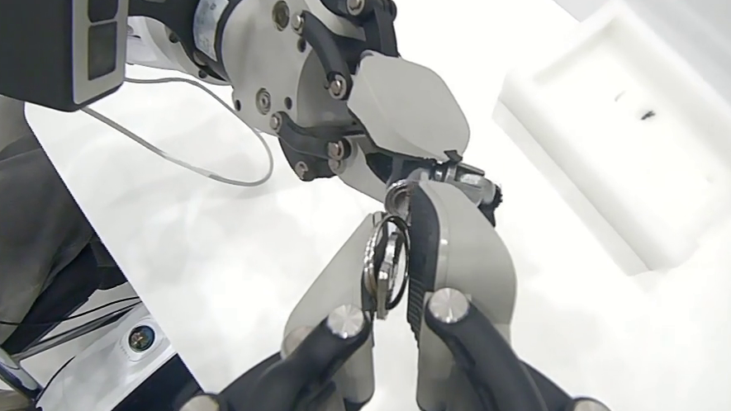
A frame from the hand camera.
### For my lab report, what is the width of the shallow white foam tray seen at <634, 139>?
24.8 centimeters.

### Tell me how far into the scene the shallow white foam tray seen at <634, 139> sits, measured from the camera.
42.6 centimeters.

